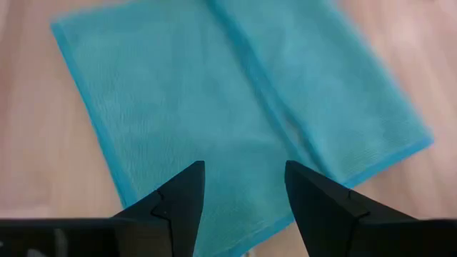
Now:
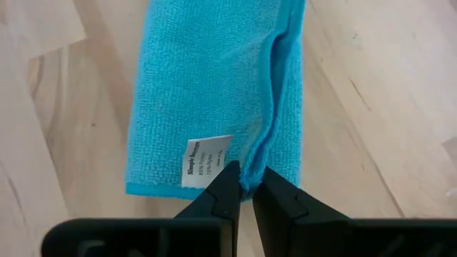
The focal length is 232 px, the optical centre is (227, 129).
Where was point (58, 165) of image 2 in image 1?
out of view
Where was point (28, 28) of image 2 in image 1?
out of view
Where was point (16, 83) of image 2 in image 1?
out of view
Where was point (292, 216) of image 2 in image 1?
on the gripper
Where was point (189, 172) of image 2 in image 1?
out of view
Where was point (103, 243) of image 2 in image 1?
on the gripper
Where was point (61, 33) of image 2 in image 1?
out of view
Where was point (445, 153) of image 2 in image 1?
out of view
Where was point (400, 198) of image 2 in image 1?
out of view
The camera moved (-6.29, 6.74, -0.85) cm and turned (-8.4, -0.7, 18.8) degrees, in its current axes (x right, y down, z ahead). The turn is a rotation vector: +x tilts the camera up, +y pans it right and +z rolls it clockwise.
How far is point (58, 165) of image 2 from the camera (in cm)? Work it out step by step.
Match in image 1: out of view, so can't triangulate
Depth by eye ≈ 13.9 cm
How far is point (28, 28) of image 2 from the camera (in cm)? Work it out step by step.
Match in image 1: out of view, so can't triangulate
Depth by eye ≈ 15.8 cm
